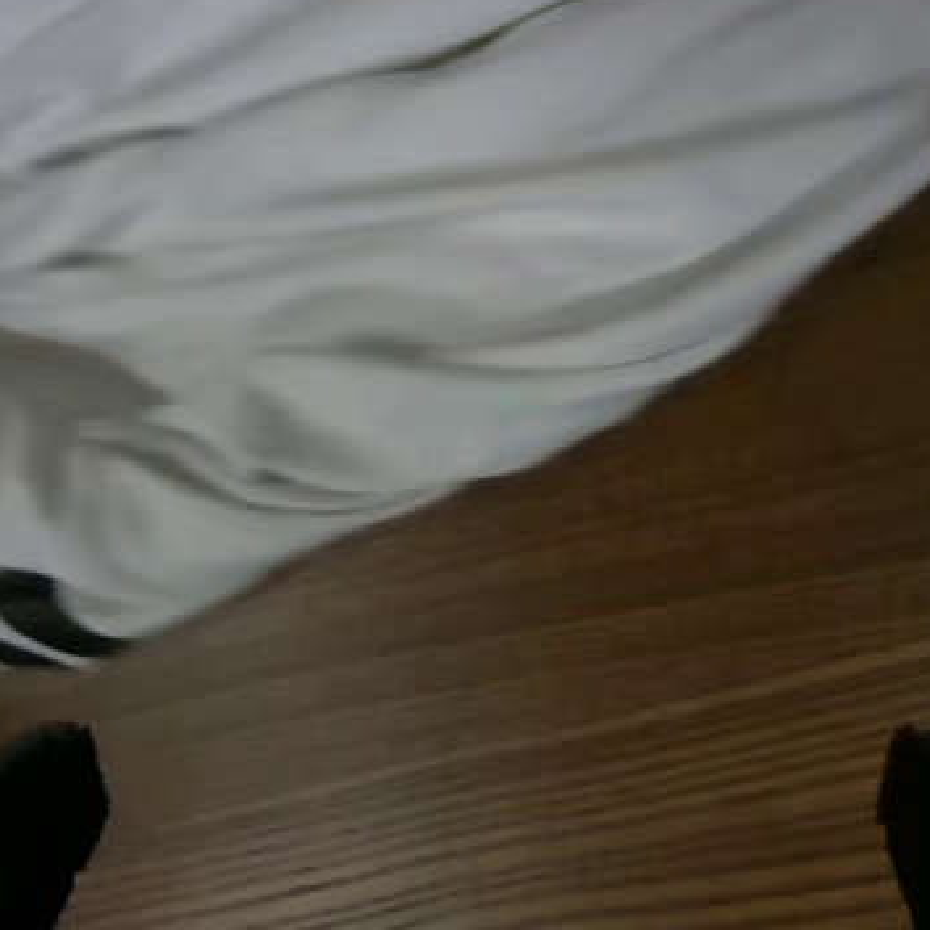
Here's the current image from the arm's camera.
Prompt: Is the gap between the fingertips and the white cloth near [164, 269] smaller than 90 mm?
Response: No.

